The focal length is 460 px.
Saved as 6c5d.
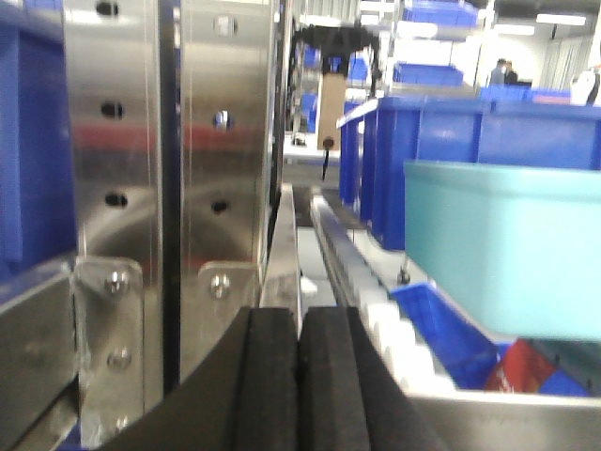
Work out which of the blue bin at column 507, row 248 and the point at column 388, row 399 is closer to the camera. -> I'd say the point at column 388, row 399.
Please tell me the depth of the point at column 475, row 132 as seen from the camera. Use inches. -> That's 20.7 inches.
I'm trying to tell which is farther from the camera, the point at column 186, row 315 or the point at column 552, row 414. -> Farther: the point at column 186, row 315
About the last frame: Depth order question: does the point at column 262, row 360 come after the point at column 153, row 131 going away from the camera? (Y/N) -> N
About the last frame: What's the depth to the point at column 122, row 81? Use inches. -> About 9.8 inches.
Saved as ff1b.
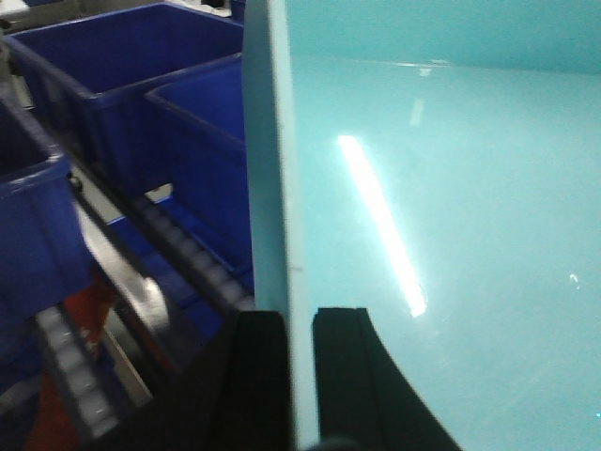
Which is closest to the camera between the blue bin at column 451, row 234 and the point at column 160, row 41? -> The blue bin at column 451, row 234 is closest.
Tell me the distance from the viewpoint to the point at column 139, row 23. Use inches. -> Approximately 38.9 inches.
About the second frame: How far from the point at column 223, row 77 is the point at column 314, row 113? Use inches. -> My estimate is 20.5 inches.
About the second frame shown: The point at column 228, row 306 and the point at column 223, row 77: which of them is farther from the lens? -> The point at column 223, row 77 lies farther out.
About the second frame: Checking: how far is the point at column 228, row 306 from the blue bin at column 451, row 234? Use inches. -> 15.1 inches or so.
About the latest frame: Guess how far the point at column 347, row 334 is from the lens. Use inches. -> Around 3.9 inches.
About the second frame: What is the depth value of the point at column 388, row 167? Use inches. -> The point at column 388, row 167 sits about 9.3 inches away.
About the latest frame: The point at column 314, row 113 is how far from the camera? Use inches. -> 9.5 inches from the camera.
